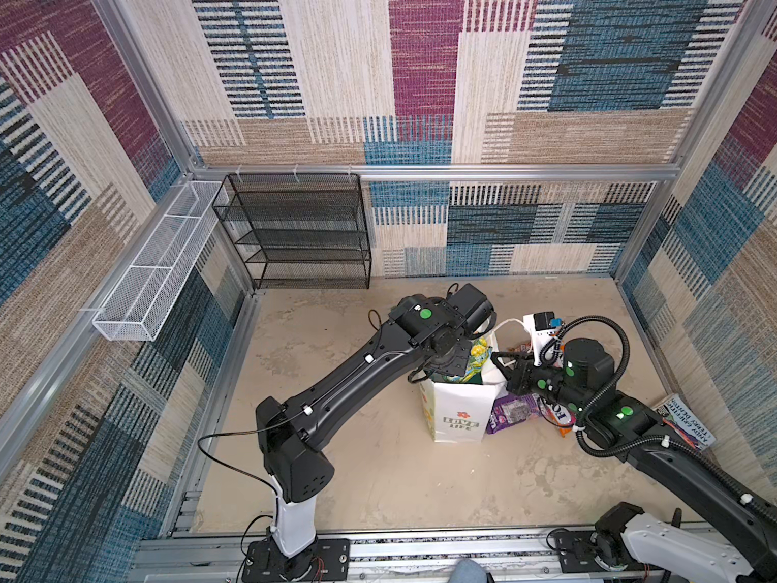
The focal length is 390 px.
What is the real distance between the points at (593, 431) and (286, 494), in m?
0.43
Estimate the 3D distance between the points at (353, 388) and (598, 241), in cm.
101.5
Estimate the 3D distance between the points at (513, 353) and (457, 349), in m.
0.10
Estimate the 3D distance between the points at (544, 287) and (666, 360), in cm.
39.2
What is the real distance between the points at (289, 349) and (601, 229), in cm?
98.2
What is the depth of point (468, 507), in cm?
81.9
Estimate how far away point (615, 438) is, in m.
0.55
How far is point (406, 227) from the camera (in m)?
1.14
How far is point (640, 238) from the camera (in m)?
1.16
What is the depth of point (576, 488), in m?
0.83
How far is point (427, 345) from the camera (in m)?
0.51
